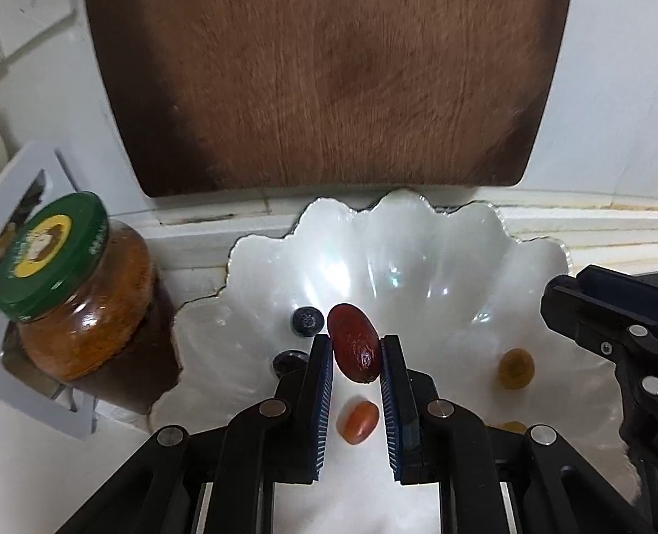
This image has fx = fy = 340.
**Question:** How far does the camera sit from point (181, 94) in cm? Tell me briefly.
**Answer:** 15.9 centimetres from the camera.

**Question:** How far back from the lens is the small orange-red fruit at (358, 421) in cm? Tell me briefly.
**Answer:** About 18.7 centimetres.

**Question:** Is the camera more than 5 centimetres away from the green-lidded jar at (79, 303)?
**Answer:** yep

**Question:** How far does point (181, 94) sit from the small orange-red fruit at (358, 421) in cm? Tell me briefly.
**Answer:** 21.5 centimetres or so.

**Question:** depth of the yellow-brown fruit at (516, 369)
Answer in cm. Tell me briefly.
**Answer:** 19.1 centimetres.

